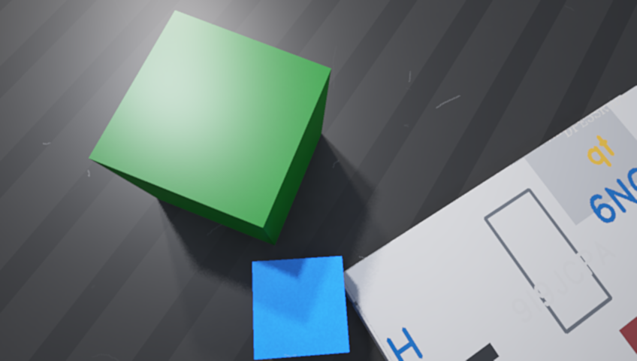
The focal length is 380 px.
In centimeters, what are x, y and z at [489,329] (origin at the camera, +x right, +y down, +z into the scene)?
(6.7, 5.8, 15.0)

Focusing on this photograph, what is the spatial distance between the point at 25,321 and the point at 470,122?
0.694 feet

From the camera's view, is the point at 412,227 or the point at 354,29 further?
the point at 354,29

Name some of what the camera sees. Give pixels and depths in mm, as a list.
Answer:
- block [218, 126]: 119 mm
- cube [299, 307]: 130 mm

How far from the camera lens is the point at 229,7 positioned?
19.6 cm

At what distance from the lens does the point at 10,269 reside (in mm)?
158

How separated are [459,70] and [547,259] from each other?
0.097m

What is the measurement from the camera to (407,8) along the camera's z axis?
0.201m

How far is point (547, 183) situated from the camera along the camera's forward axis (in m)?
0.166

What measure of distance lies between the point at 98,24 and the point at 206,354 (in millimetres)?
164

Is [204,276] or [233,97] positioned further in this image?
[204,276]

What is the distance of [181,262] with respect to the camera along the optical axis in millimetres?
162

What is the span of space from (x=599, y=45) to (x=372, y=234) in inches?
6.26

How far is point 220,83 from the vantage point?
0.123m

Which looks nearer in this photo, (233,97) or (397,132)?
(233,97)

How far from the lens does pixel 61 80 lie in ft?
0.593

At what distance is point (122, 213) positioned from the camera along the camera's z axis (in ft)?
0.545

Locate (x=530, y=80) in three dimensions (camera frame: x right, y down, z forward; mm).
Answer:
(107, -51, 193)
